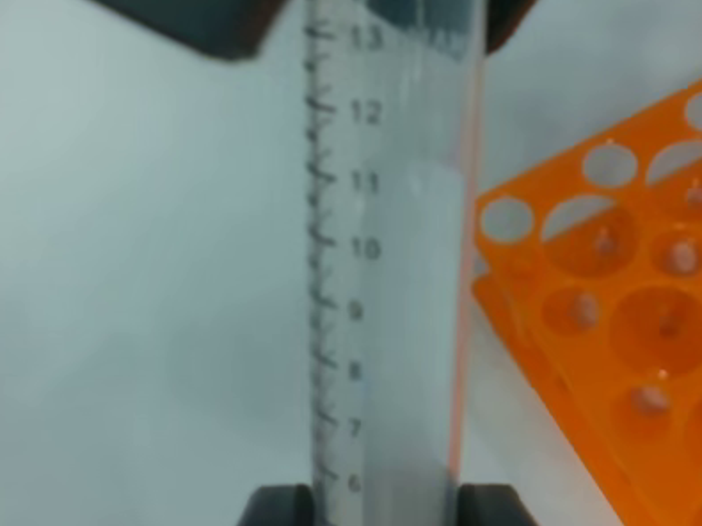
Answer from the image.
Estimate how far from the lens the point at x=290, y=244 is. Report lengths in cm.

roughly 40.0 cm

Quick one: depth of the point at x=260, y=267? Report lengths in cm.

roughly 39.7 cm

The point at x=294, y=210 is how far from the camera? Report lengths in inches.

roughly 16.0 in

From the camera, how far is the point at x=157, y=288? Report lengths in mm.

roughly 401 mm

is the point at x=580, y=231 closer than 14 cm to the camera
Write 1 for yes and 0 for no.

0

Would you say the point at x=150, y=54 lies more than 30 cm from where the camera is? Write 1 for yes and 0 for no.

1

